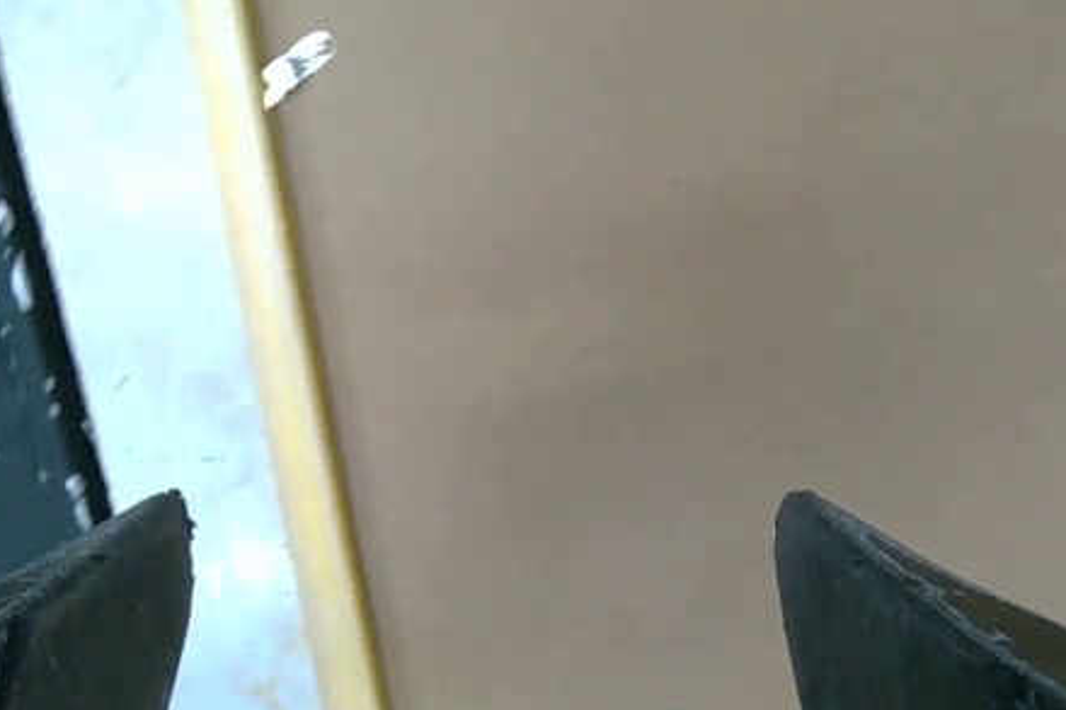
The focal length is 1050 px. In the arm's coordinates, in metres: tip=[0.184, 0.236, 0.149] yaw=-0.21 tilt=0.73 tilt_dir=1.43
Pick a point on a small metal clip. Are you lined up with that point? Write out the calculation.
Small metal clip: at (308, 56)
Spot straight below the gripper: (523, 380)
Offset right in the picture ≈ -0.057 m
Offset up in the picture ≈ 0.083 m
Picture right, in the arm's axes = (cos(yaw), sin(yaw)) = (cos(-0.21), sin(-0.21)) = (0.978, -0.208)
Picture up, in the arm's axes = (-sin(yaw), cos(yaw)) = (0.208, 0.978)
Move = offset right * picture right + offset up * picture up = -0.057 * (0.978, -0.208) + 0.083 * (0.208, 0.978) = (-0.038, 0.093) m
Goal = tip + move = (0.184, 0.236) + (-0.038, 0.093) = (0.146, 0.329) m
Length of the move = sqrt((-0.038)^2 + 0.093^2) = 0.100 m
Lined up (within 0.02 m)? 0.100 >= 0.02, so no
